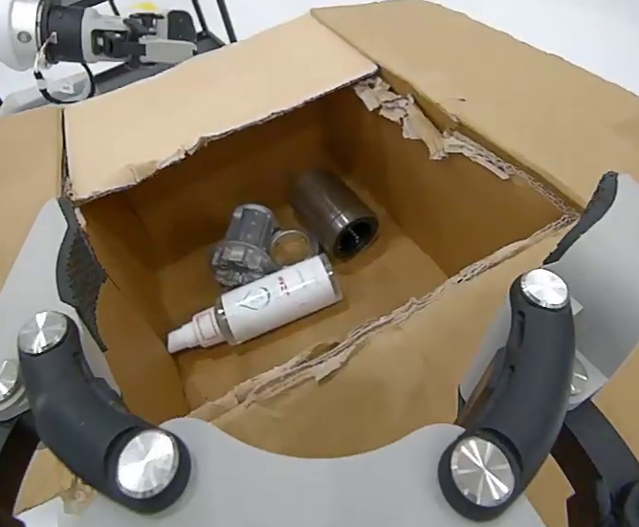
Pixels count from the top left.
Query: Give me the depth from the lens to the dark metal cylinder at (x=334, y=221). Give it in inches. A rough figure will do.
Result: 15 in
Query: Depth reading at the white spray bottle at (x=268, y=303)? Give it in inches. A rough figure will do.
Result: 14 in
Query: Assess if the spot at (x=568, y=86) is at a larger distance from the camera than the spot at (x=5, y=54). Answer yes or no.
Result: No
